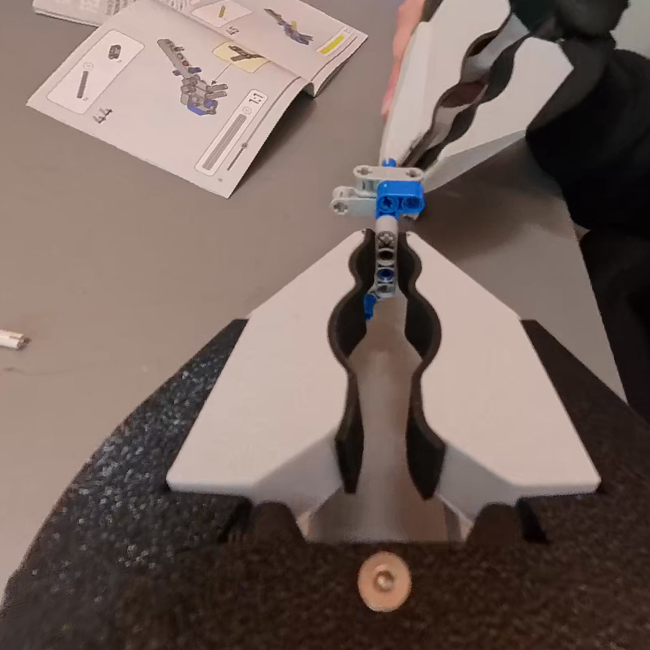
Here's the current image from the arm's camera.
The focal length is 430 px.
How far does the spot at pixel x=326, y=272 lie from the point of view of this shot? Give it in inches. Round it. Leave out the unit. 4
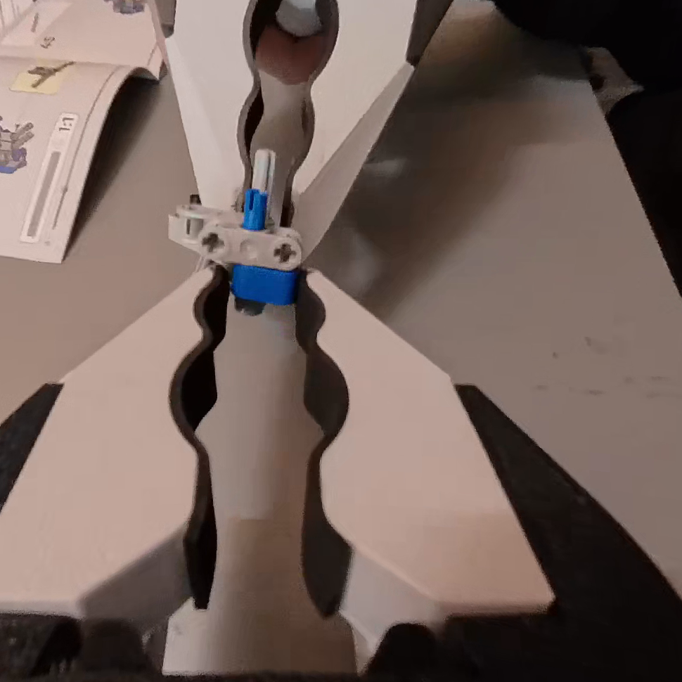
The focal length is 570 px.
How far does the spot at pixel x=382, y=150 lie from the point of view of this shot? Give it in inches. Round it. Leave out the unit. 10
